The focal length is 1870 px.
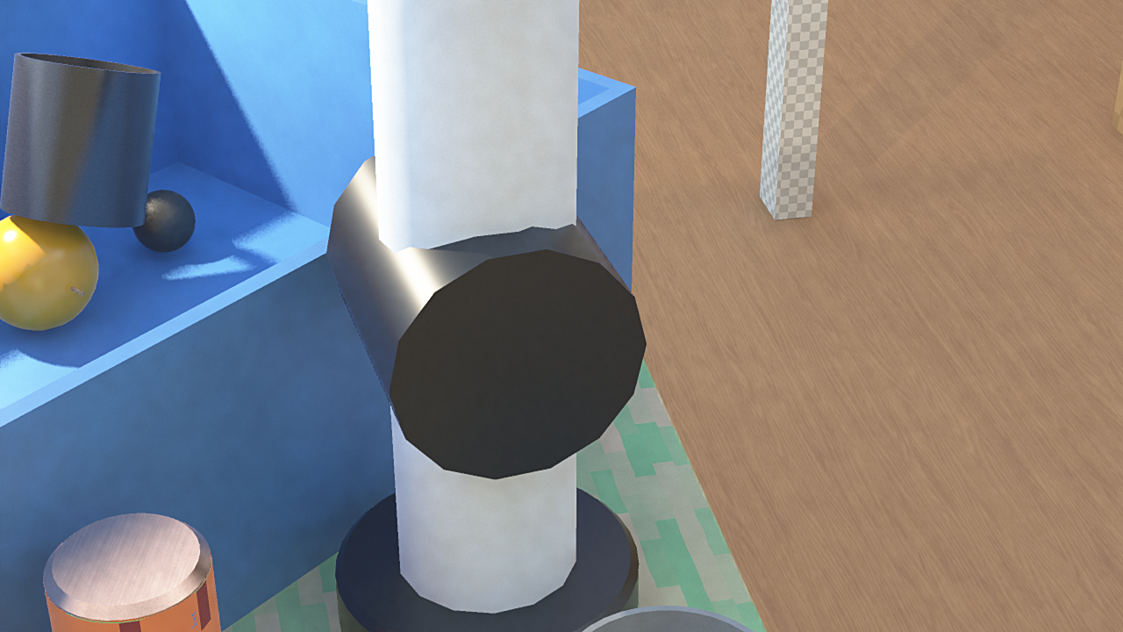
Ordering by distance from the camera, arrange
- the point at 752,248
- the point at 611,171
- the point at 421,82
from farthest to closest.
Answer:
the point at 752,248 → the point at 611,171 → the point at 421,82

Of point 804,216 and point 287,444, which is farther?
point 804,216

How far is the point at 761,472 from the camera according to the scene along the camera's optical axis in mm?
2327

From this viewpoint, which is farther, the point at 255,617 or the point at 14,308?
the point at 14,308

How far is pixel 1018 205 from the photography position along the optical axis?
2921 millimetres

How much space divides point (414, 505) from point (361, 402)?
0.099m

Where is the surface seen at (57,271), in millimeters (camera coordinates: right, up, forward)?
(-290, 26, 1075)

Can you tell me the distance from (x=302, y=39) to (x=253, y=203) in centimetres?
13.9

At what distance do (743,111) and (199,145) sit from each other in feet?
6.651

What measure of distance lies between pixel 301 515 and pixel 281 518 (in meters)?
0.014

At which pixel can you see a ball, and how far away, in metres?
[166, 221], 1.168 metres

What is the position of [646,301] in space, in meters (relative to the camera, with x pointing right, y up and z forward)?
(0.121, 0.021, 2.677)

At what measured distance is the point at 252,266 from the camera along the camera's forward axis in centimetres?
117.7

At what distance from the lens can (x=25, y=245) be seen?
1.071 meters

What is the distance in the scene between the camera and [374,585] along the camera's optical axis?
864 millimetres

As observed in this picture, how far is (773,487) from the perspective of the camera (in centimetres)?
230.1

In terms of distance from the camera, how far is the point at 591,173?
1003mm

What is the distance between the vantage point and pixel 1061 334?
2.599 m
